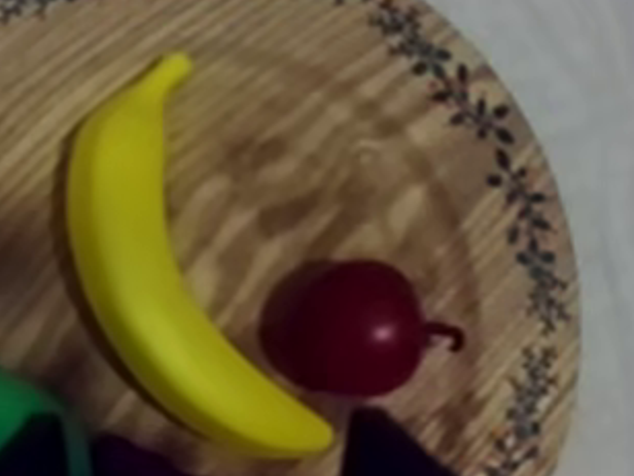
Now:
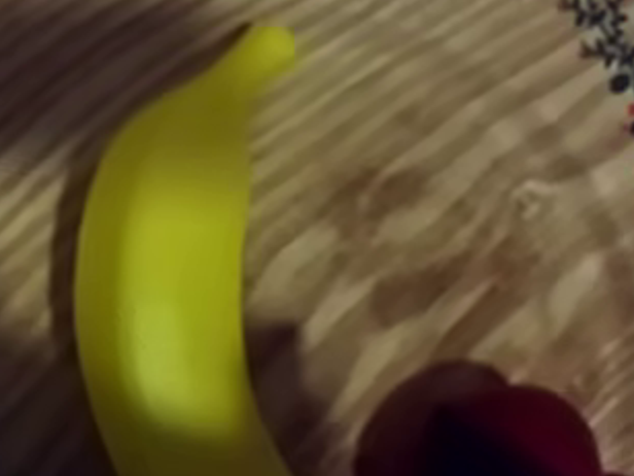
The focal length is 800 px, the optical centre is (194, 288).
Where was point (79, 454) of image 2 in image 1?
[74, 328]
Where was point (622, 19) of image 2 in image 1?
[418, 26]
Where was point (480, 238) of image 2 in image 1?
[329, 177]
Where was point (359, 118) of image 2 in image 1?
[238, 107]
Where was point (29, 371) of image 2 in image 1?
[41, 274]
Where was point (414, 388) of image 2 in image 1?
[296, 280]
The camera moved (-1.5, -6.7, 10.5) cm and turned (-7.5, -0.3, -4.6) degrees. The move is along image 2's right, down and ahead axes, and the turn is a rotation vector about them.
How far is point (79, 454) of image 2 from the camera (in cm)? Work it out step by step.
Same point in image 1: (74, 328)
Lens distortion: small
Without the rotation = (74, 328) rotated by (7.5, 0.3, 4.6) degrees = (79, 214)
Parallax in y = 214 − 454 = -240 px
Pixels from centre = 214 − 288 = -74 px
Depth = (focal length × move down − pixels from centre × move ahead) ÷ parallax = (800 × (-6.7) − (-74) × 10.5) ÷ (-240) = (-5360 − (-777)) ÷ (-240) = -4583 ÷ (-240) = 19.1 cm
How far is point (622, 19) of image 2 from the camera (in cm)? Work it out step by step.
Same point in image 1: (418, 26)
Lens distortion: too large to triangulate
Estimated depth ≈ 19.3 cm
